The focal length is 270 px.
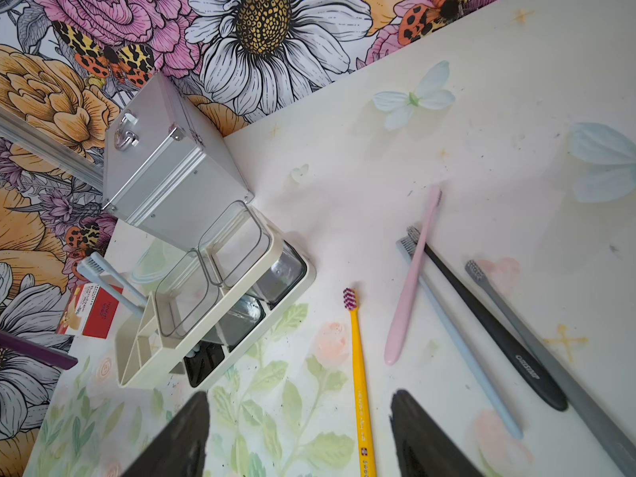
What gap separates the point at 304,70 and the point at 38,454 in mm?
857

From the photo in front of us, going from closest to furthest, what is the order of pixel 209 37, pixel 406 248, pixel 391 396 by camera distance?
1. pixel 391 396
2. pixel 406 248
3. pixel 209 37

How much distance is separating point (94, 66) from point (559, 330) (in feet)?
2.52

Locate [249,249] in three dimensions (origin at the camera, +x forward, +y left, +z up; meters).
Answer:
(0.284, 0.076, -0.011)

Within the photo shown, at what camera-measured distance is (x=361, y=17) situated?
0.43 meters

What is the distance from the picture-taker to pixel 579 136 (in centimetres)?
28.5

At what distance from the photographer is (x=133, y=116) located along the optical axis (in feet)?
1.43

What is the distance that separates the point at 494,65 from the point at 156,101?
485 millimetres

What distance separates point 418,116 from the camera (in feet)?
1.25

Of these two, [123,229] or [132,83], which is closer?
[132,83]

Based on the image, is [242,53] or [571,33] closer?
[571,33]

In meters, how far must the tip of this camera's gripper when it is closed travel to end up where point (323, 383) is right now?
0.22

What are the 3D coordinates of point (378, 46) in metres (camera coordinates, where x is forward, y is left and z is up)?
(0.472, -0.100, 0.301)

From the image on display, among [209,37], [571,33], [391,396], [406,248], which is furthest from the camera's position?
[209,37]

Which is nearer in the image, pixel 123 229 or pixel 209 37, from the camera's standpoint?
pixel 209 37

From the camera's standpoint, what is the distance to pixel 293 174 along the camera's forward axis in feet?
1.47

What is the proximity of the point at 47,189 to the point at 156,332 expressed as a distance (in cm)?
63.9

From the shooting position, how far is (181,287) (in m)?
0.32

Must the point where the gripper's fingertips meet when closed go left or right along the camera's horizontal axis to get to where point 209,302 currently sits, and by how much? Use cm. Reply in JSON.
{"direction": "left", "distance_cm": 10.8}

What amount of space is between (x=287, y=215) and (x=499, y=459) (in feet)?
1.11

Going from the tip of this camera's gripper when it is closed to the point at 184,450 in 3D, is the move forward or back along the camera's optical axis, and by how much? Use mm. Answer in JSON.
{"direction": "back", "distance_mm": 25}

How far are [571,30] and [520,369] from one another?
1.182ft

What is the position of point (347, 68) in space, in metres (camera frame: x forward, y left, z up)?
(0.501, -0.051, 0.286)

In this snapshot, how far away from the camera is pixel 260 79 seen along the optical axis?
0.51m

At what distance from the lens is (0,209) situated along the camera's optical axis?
54.6cm

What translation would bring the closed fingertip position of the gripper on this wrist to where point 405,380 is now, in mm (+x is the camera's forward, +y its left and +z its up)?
(167, -90, -74)

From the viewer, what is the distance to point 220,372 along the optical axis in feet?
1.14
